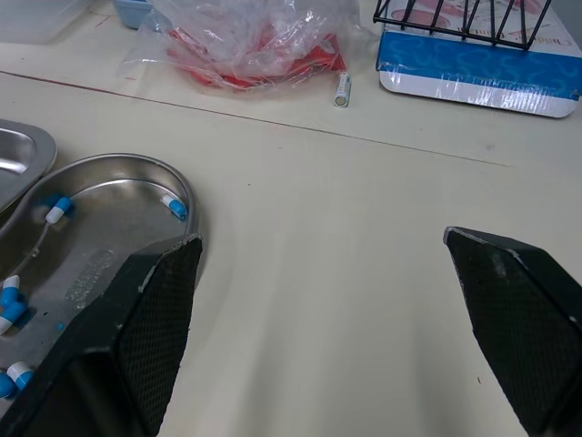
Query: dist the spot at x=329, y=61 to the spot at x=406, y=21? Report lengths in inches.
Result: About 4.3 in, straight-line.
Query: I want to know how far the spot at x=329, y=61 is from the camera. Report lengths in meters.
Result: It's about 0.346 m away.
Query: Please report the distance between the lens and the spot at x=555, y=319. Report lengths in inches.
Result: Approximately 2.4 in.
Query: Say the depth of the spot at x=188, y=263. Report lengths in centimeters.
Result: Close to 8.9 cm.
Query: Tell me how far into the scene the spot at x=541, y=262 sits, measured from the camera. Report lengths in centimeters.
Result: Somewhere near 7.1 cm.
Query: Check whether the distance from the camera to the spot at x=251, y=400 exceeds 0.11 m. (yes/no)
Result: Yes
